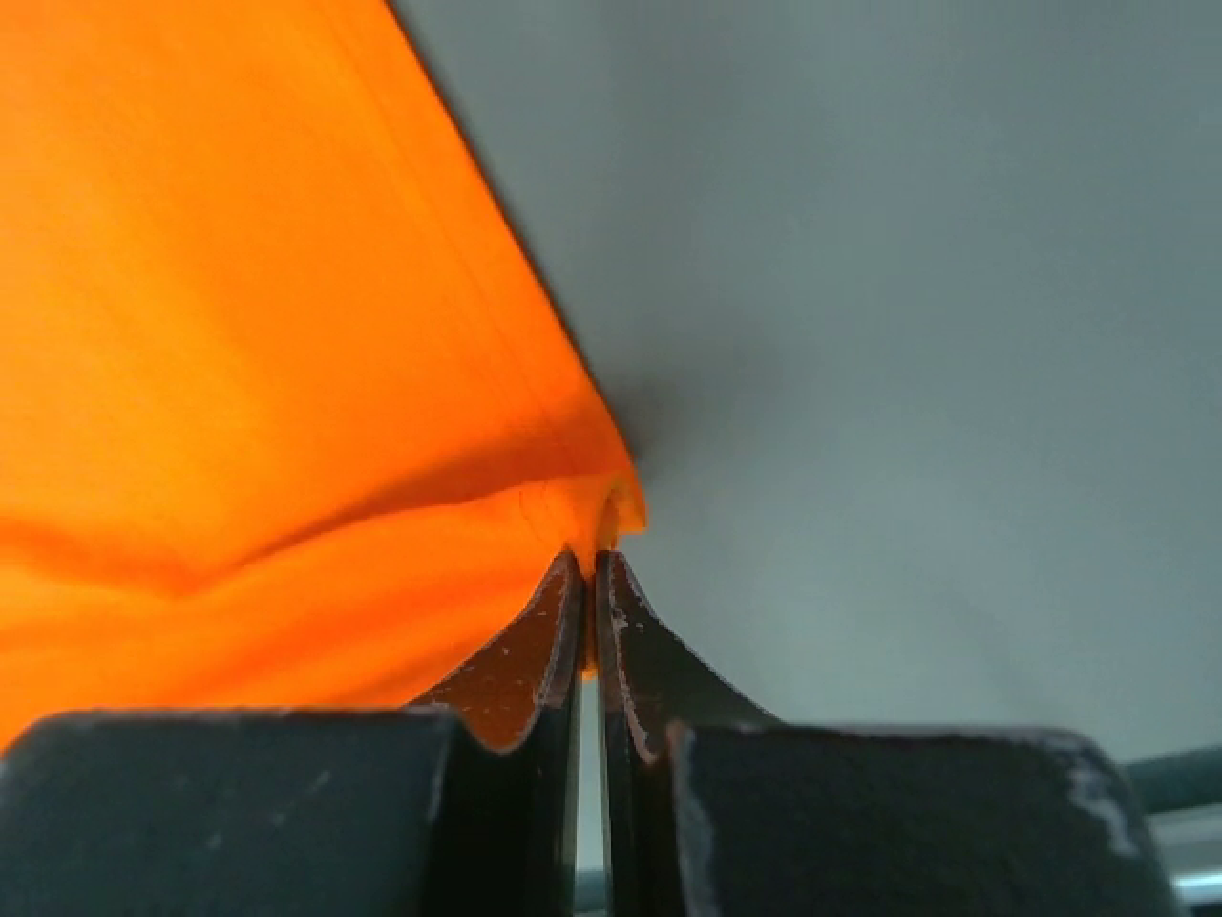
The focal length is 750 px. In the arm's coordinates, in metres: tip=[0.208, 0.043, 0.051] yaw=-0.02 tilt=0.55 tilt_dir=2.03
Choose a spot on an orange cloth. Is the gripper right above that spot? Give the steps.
Orange cloth: at (308, 430)
Where the gripper would land: (637, 489)
Offset right in the image ≈ -0.086 m
Offset up in the image ≈ 0.008 m
Image right, in the arm's axes = (cos(yaw), sin(yaw)) = (cos(-0.02), sin(-0.02)) = (1.000, -0.020)
Image up, in the arm's axes = (-sin(yaw), cos(yaw)) = (0.020, 1.000)
Move = offset right · image right + offset up · image up = -0.086 · (1.000, -0.020) + 0.008 · (0.020, 1.000) = (-0.086, 0.010) m
Goal = tip + move = (0.208, 0.043) + (-0.086, 0.010) = (0.122, 0.053) m
Distance to move = √((-0.086)² + 0.010²) = 0.087 m
Lined up (within 0.02 m)? 0.087 ≥ 0.02, so no
